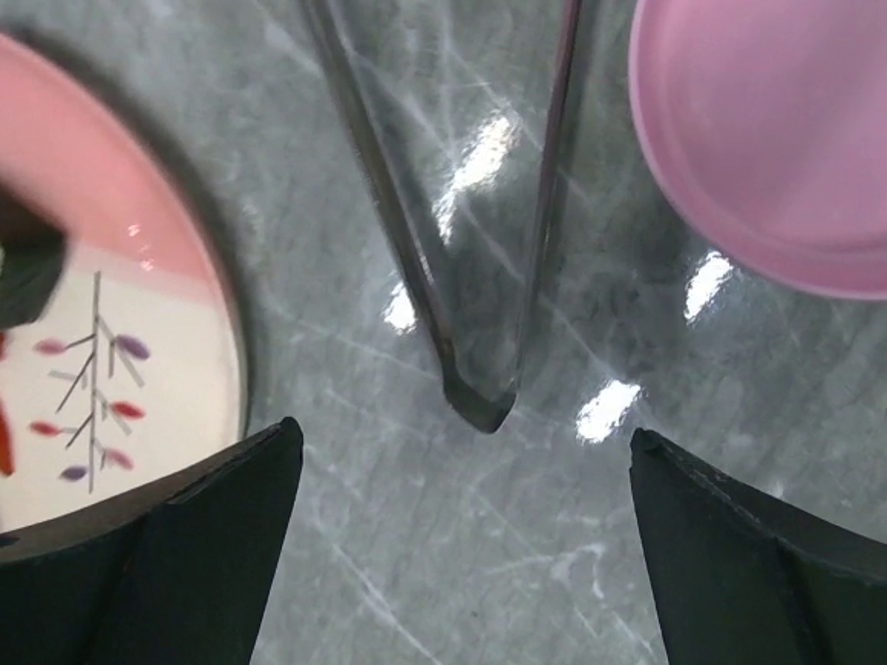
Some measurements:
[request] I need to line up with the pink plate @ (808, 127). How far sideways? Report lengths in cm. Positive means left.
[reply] -8.7
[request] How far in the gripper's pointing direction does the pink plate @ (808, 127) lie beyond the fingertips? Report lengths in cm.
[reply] 6.4
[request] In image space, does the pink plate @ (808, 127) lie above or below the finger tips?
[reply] above
